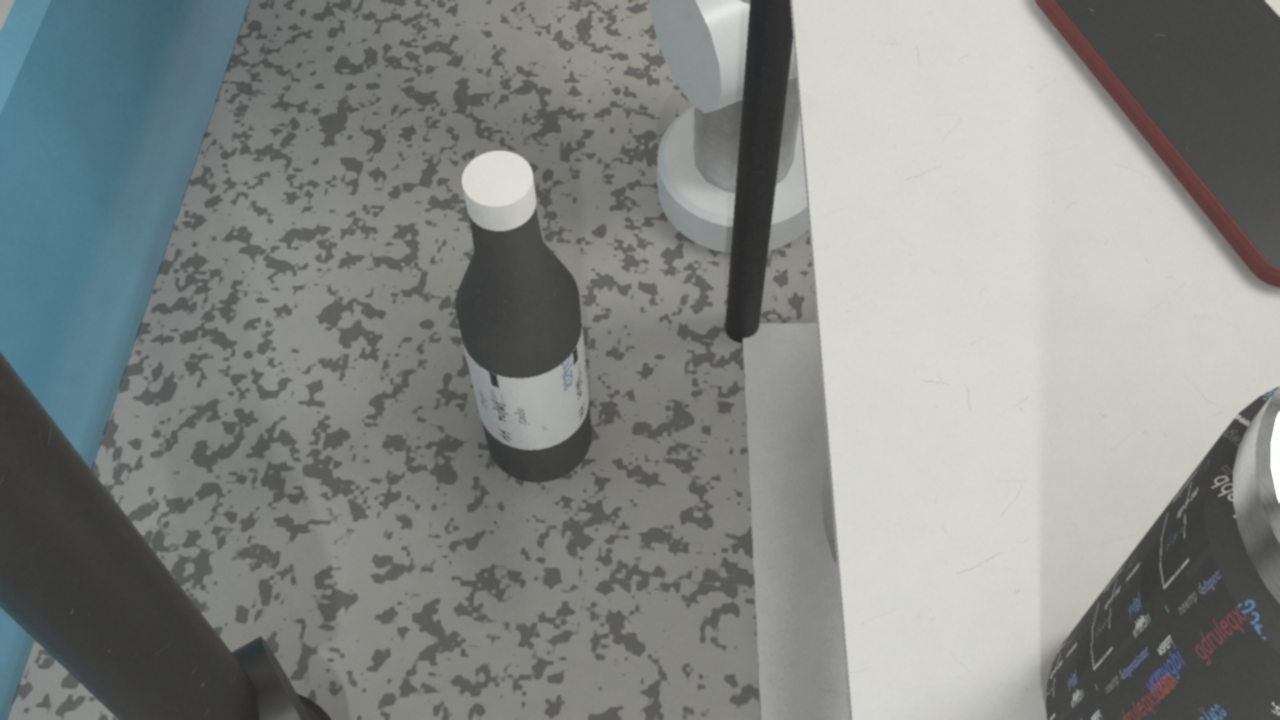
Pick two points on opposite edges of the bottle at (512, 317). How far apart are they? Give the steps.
Real size ≈ 5.8 cm
Edges: (460, 329), (579, 303)
Apparent size = √((579 − 460)² + (329 − 303)²) = 122 px
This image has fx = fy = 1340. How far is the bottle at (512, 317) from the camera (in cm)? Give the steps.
Distance from the camera = focal length × real size ÷ apparent size = 1340 × 5.8 ÷ 122 = 63.7 cm
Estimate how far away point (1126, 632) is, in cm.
29.4
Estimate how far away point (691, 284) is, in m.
0.817
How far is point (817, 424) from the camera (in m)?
0.760
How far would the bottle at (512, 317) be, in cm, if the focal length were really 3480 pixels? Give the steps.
Distance from the camera = focal length × real size ÷ apparent size = 3480 × 5.8 ÷ 122 = 165.4 cm
